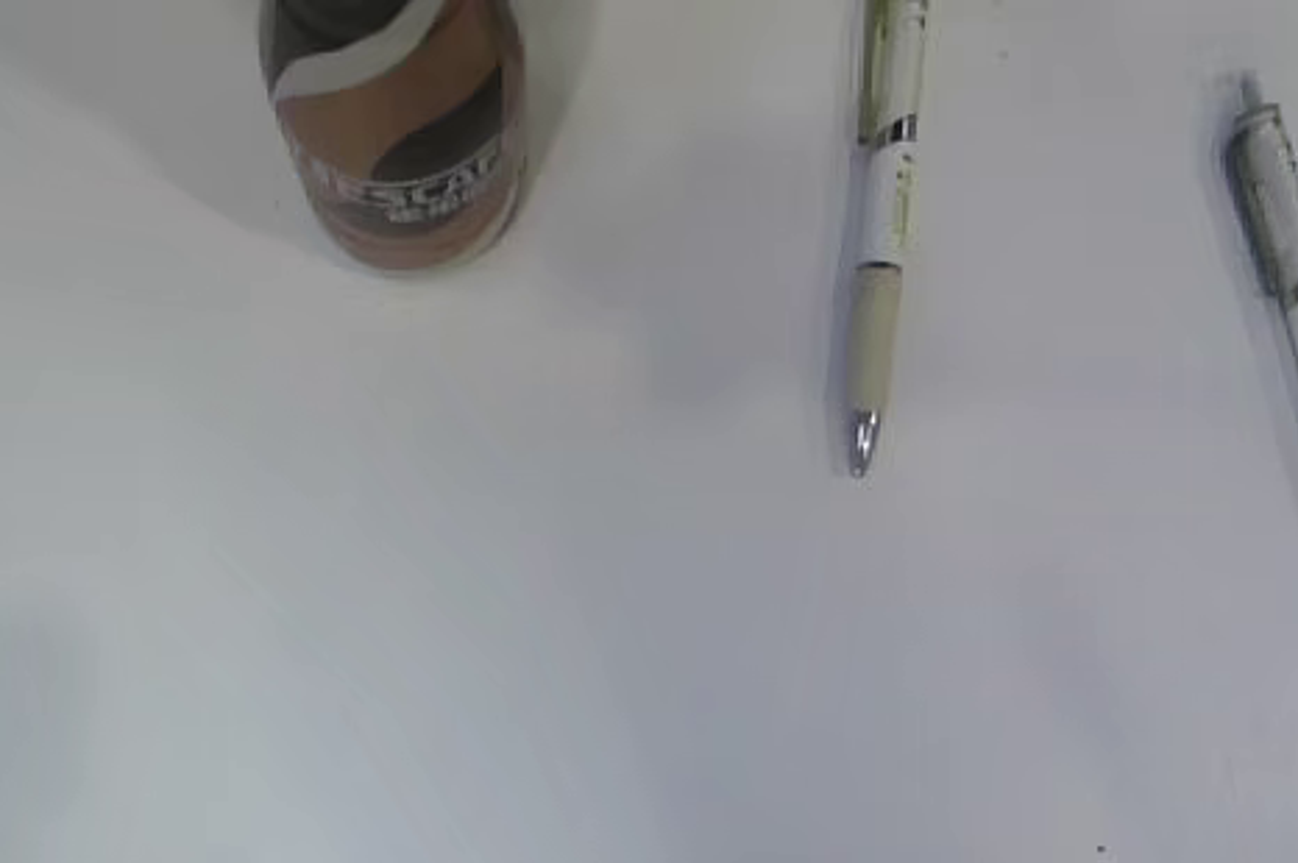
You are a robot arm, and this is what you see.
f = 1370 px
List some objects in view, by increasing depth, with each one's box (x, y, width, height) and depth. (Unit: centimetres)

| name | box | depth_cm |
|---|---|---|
| brown jar | [262, 0, 264, 270] | 27.9 |
| beige pen | [847, 0, 83, 476] | 35.6 |

